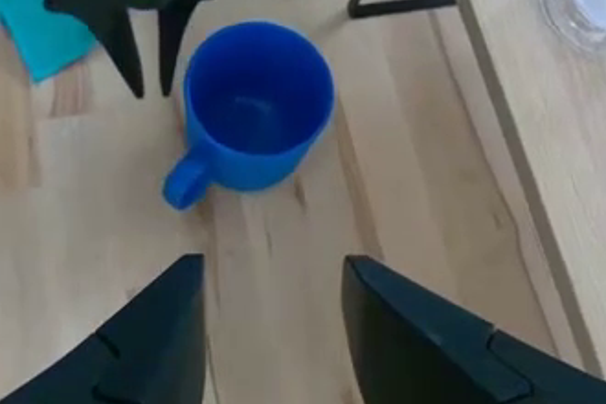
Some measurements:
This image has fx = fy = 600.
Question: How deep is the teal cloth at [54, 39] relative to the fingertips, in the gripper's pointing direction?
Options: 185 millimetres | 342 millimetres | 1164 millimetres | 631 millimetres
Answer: 342 millimetres

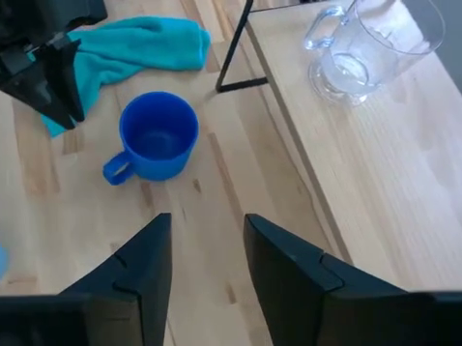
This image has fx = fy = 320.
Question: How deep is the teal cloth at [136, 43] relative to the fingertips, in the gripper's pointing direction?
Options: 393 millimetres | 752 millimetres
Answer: 393 millimetres

